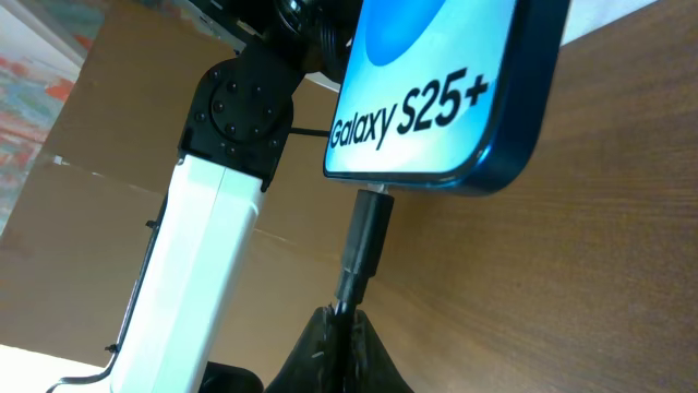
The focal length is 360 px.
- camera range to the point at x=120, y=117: 76.6 cm.
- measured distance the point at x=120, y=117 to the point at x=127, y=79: 8.8 cm.
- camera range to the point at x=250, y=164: 21.8 cm.
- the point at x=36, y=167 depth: 72.0 cm.
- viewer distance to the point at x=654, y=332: 28.4 cm.
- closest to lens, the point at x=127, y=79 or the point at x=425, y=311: The point at x=425, y=311.
